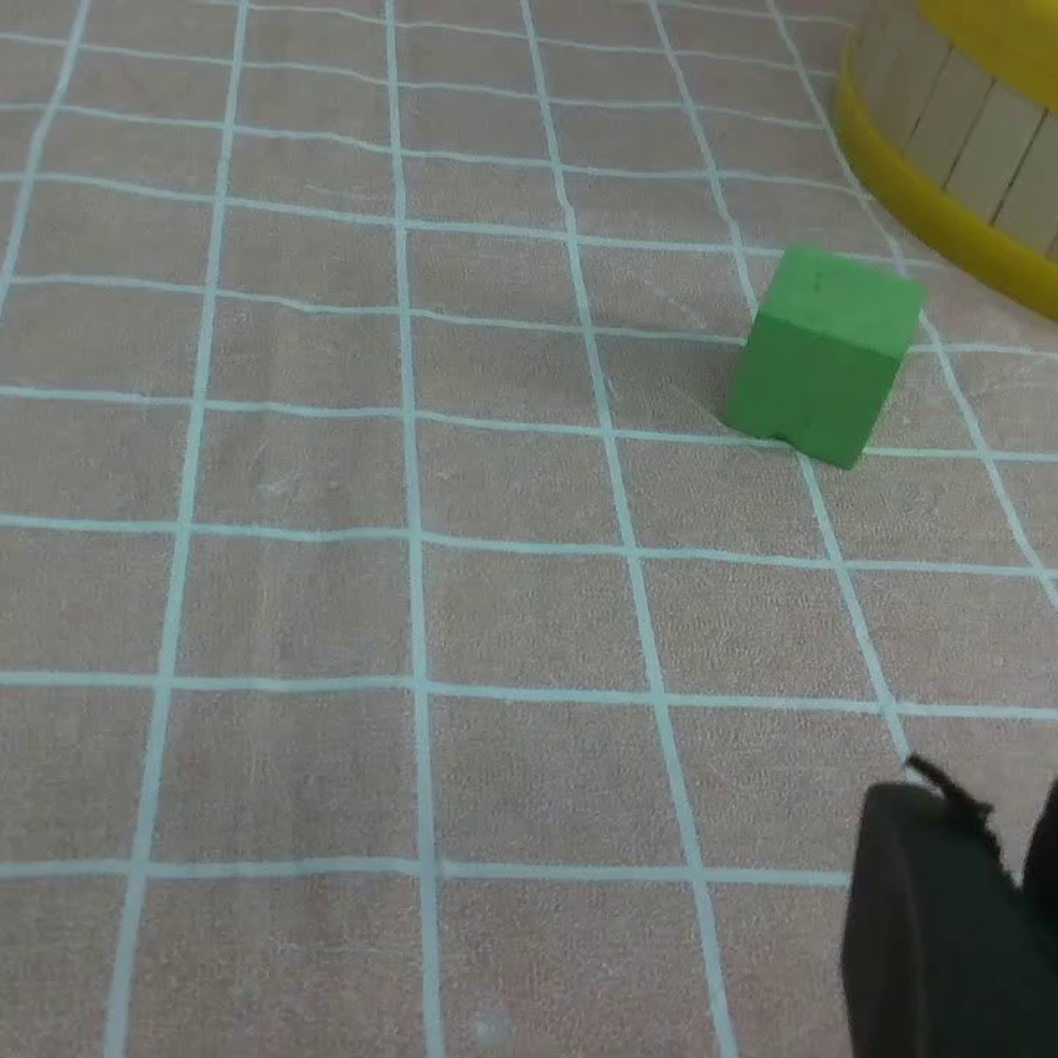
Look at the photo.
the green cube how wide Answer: 0.035 m.
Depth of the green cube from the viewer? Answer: 0.309 m.
